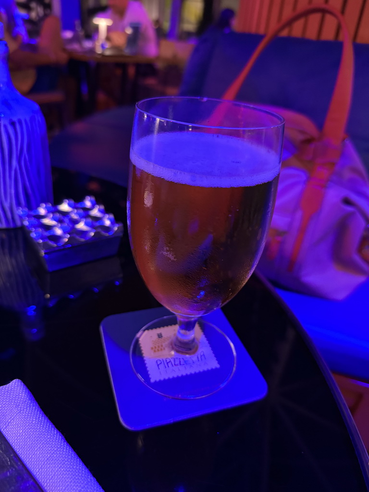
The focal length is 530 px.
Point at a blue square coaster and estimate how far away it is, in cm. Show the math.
Pixel: (158, 405)
Edge pixels: (107, 365), (265, 393)
Size in the image = sqrt((265 - 107)**2 + (393 - 365)**2) = 160 px
True size ~ 9.9 cm
Distance from the camera = focal length * true size / size in the image = 530 * 9.9 / 160 = 32.8 cm
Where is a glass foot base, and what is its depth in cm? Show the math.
Pixel: (182, 365)
Edge pixels: (129, 352), (235, 366)
Size in the image = sqrt((235 - 129)**2 + (366 - 352)**2) = 107 px
True size ~ 7.0 cm
Distance from the camera = focal length * true size / size in the image = 530 * 7.0 / 107 = 34.7 cm
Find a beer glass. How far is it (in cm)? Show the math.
Pixel: (196, 229)
Edge pixels: (179, 397), (211, 99)
Size in the image = sqrt((211 - 179)**2 + (397 - 99)**2) = 300 px
True size ~ 16.9 cm
Distance from the camera = focal length * true size / size in the image = 530 * 16.9 / 300 = 29.9 cm
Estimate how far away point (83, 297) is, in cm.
38.9
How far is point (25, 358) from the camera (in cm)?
33.2
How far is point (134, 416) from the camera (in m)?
0.304
